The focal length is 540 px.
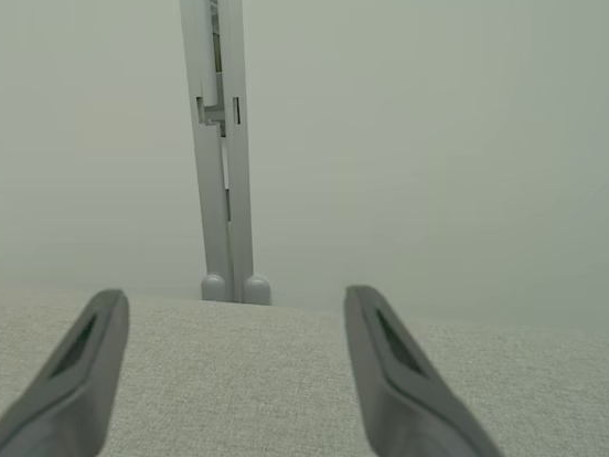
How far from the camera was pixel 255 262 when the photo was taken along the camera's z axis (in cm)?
82.1

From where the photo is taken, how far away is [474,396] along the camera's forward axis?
35.9 centimetres

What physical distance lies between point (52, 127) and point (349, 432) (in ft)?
2.209

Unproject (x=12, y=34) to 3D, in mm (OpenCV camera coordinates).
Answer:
(-417, -281, 742)

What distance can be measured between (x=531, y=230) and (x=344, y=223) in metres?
0.236

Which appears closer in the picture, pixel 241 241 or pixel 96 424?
pixel 96 424

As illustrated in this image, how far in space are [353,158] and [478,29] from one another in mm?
205

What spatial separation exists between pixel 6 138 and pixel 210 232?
35.4 centimetres

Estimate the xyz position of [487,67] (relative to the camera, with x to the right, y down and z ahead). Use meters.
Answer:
(0.213, -0.189, 0.697)

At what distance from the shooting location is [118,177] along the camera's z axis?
0.798m

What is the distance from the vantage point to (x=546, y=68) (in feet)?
2.264

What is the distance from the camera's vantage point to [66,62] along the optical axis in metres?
0.749

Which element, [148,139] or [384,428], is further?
[148,139]

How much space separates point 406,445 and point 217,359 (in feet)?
1.060

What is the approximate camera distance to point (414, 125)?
0.728 meters

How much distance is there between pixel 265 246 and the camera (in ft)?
2.661

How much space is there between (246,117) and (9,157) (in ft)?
1.283

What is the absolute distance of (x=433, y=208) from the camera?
2.499 feet

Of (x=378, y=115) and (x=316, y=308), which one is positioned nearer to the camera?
(x=378, y=115)

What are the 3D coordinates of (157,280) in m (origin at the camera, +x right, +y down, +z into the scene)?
(-0.236, 0.085, 0.853)

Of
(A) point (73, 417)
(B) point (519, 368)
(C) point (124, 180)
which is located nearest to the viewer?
(A) point (73, 417)

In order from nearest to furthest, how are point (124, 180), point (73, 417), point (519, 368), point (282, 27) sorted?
1. point (73, 417)
2. point (519, 368)
3. point (282, 27)
4. point (124, 180)

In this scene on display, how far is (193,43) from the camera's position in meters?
0.725
